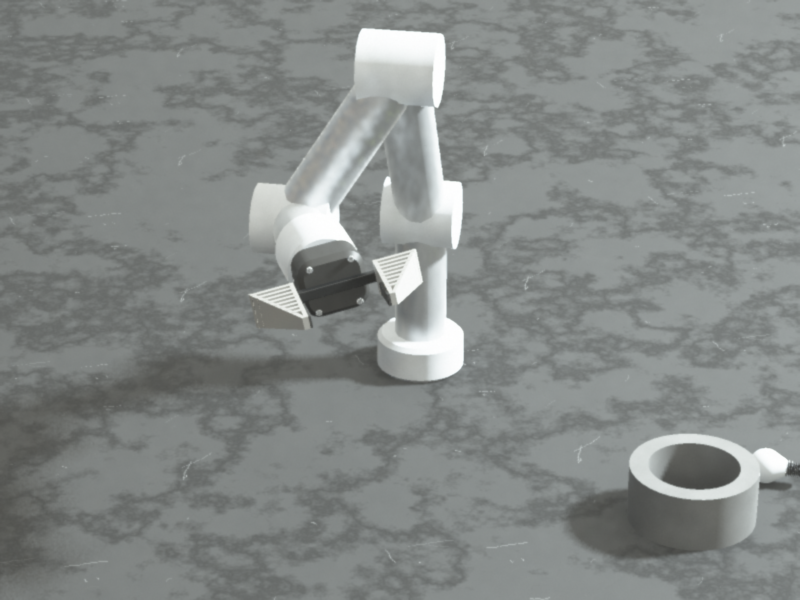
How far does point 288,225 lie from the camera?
6.396ft

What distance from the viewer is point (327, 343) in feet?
7.414

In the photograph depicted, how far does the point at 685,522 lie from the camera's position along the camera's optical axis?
192.6 centimetres

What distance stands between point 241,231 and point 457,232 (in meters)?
0.390

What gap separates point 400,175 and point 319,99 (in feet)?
2.516

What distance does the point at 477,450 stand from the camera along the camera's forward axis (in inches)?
81.90

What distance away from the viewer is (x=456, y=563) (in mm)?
1918

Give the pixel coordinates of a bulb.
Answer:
(774,466)

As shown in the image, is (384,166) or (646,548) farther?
(384,166)

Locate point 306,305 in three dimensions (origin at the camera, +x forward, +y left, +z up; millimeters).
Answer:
(1885, 74, -4)

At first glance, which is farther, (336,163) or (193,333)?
(193,333)

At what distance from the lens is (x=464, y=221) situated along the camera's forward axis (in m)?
2.509

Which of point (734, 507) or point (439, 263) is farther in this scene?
point (439, 263)

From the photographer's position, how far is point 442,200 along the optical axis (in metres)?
2.122

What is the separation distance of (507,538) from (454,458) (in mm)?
135

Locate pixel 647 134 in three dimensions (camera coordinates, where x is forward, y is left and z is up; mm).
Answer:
(2725, -282, 188)

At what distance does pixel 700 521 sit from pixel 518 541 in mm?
148

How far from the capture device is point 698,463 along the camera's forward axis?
6.576ft
